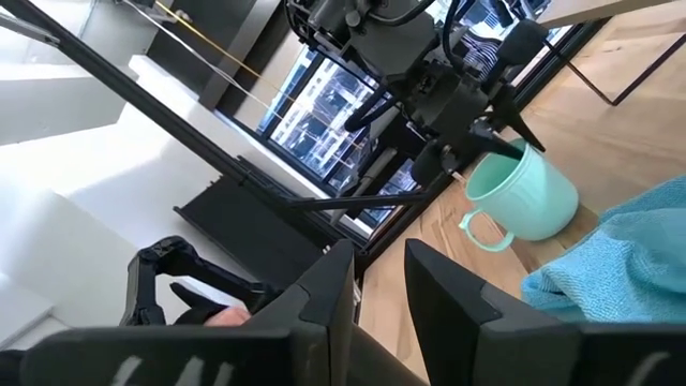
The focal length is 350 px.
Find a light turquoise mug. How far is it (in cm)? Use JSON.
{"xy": [520, 191], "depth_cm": 35.0}
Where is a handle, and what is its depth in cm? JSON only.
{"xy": [498, 247], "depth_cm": 42.0}
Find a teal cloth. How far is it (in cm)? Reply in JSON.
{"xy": [615, 279], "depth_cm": 21.5}
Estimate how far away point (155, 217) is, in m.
3.232
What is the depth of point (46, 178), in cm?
287.6
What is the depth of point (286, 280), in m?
3.065
